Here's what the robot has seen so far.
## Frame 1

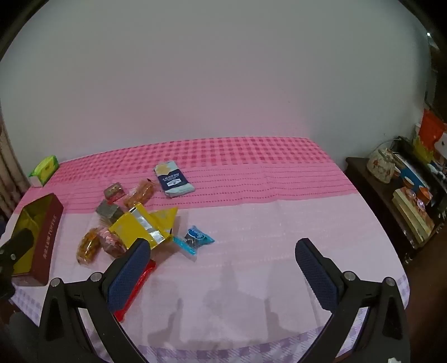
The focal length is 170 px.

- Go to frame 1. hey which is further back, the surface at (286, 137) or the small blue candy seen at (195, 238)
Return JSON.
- {"answer": "surface at (286, 137)"}
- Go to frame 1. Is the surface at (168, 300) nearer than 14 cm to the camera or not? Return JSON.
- {"answer": false}
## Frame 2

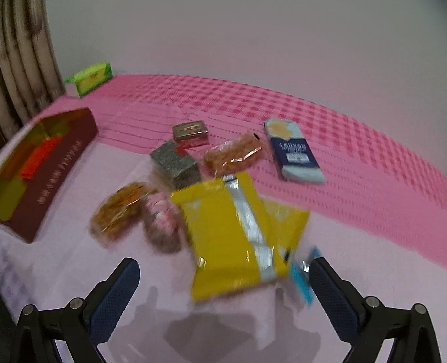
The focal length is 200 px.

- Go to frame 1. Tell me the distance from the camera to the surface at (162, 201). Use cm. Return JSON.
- {"answer_cm": 32.5}
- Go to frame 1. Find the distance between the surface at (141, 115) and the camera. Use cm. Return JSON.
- {"answer_cm": 45.1}
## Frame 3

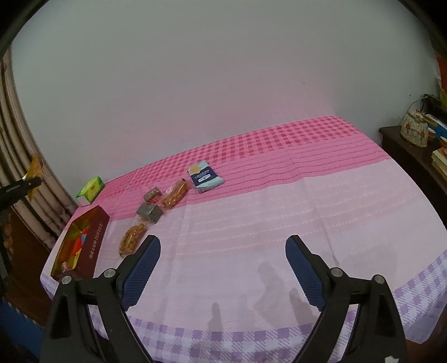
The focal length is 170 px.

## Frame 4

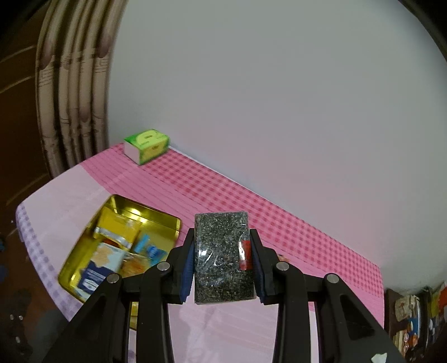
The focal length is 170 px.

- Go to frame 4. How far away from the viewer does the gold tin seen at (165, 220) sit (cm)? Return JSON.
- {"answer_cm": 35.0}
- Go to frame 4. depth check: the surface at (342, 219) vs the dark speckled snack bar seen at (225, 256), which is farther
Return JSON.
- {"answer": "surface at (342, 219)"}
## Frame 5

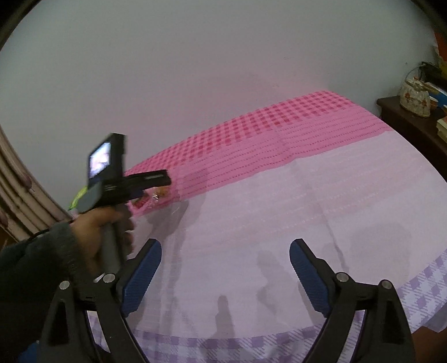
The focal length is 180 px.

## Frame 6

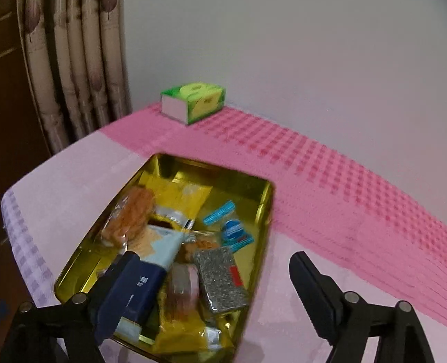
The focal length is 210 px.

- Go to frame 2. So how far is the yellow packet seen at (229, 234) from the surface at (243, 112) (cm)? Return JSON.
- {"answer_cm": 25.8}
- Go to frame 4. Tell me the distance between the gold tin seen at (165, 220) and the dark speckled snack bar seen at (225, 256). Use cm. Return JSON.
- {"answer_cm": 28.3}
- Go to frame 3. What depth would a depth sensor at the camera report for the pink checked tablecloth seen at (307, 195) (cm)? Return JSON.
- {"answer_cm": 26.7}
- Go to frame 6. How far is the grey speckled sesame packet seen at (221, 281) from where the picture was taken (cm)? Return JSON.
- {"answer_cm": 15.8}
